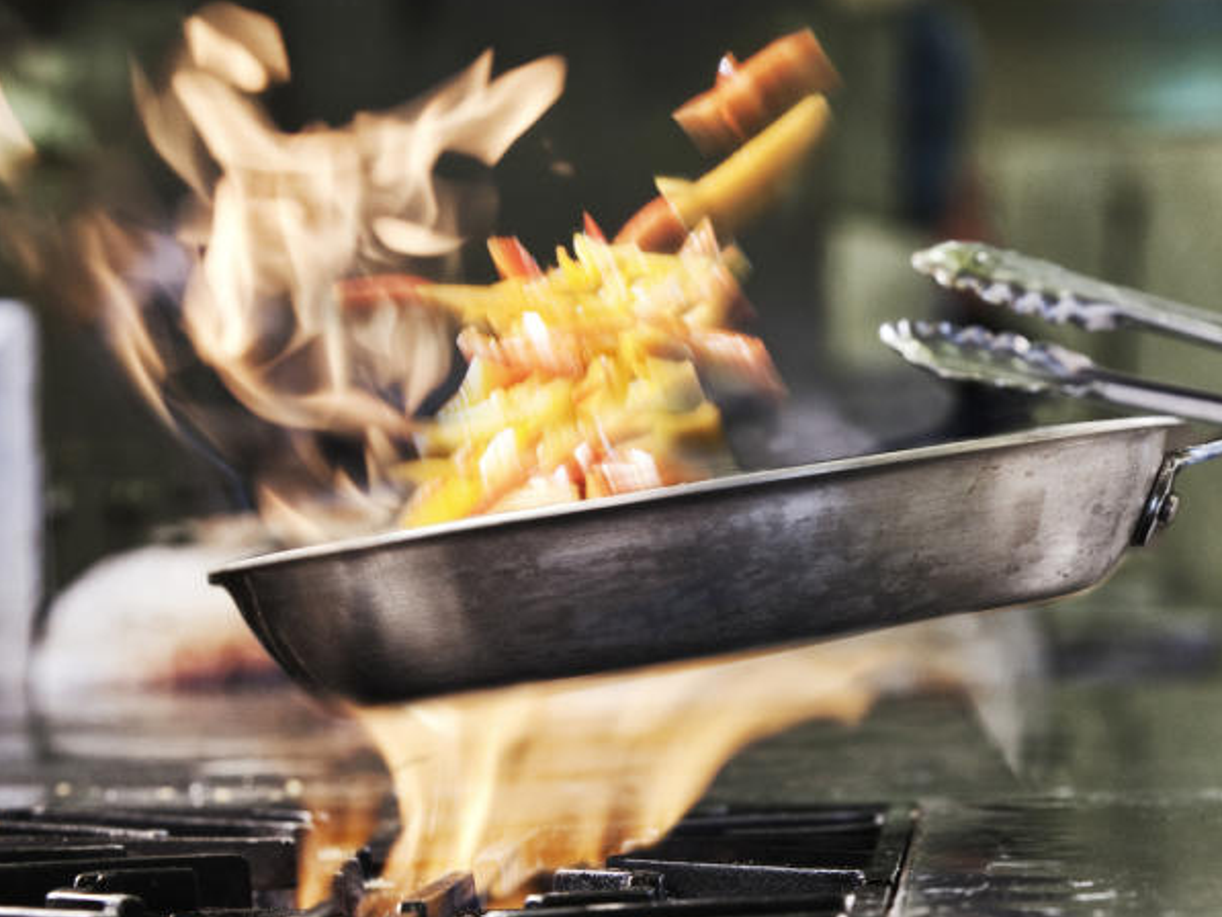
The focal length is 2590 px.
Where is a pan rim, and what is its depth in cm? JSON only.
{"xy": [676, 496], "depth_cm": 67.1}
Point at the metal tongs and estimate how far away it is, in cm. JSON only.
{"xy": [1139, 394], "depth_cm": 79.5}
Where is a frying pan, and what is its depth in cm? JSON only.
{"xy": [733, 561], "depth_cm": 68.5}
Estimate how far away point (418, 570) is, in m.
0.685
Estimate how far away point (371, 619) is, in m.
0.697
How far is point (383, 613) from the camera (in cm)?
69.5
